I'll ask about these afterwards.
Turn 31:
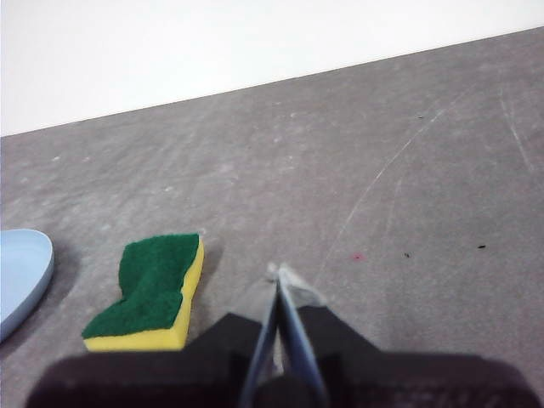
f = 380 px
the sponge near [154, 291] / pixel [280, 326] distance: 7.4 inches
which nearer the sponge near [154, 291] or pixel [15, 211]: The sponge near [154, 291]
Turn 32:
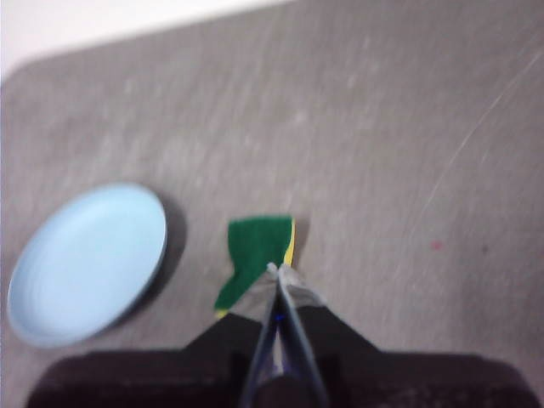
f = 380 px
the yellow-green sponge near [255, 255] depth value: 14.1 inches
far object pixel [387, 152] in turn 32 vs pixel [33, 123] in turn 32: Pixel [33, 123] in turn 32
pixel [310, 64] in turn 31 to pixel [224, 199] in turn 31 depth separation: 12.1 inches
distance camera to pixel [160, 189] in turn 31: 19.1 inches
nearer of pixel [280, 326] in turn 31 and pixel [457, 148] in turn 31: Pixel [280, 326] in turn 31
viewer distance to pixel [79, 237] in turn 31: 17.0 inches
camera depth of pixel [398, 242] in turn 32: 14.0 inches
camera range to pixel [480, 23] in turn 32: 19.2 inches
